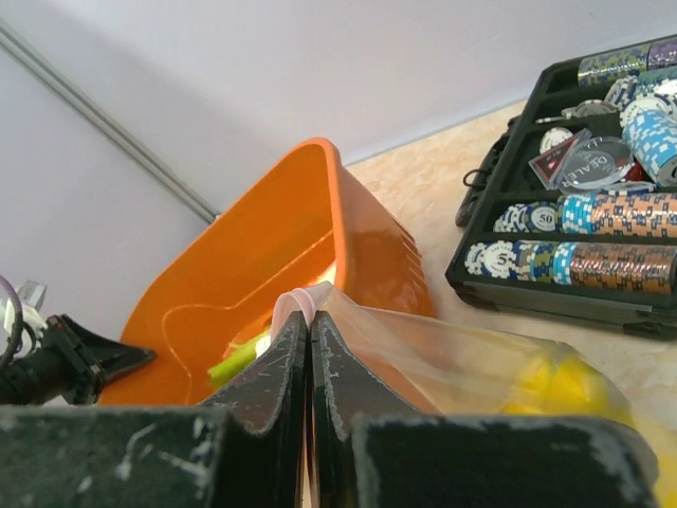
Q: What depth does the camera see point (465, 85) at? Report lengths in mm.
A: 693 millimeters.
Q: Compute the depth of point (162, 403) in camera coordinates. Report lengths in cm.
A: 55.3 centimeters.
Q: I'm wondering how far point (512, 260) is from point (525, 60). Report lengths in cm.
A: 37.0 centimeters.
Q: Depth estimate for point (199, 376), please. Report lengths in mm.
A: 601 millimeters.
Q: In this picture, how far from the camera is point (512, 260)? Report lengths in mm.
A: 416 millimeters.
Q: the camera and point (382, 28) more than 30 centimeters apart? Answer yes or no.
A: Yes.
